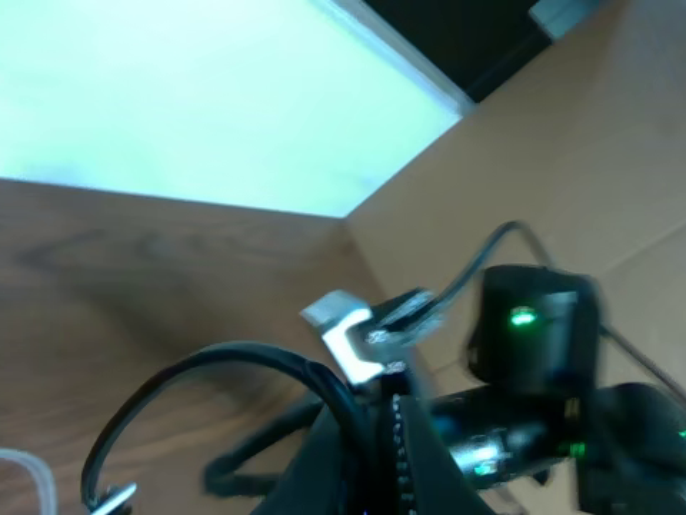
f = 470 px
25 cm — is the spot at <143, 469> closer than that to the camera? no
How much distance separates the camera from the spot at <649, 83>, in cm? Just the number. 77.2
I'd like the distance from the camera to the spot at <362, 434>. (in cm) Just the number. 7.8
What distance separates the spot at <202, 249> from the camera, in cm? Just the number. 70.1
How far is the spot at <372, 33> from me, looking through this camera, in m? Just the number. 0.625
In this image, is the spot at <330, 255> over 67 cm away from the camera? yes
